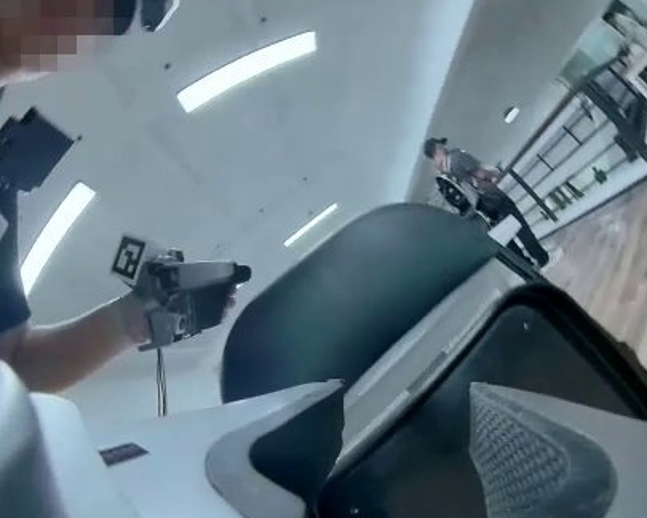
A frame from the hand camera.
Measured in 3D, the distance from the spot at pixel (234,131) to the spot at pixel (229,243) is 2.24 m.
The spot at pixel (234,131) sits 3.01 m from the camera.
The 3D distance between the spot at pixel (198,136) and the spot at pixel (345,75) comes to 2.11 m.
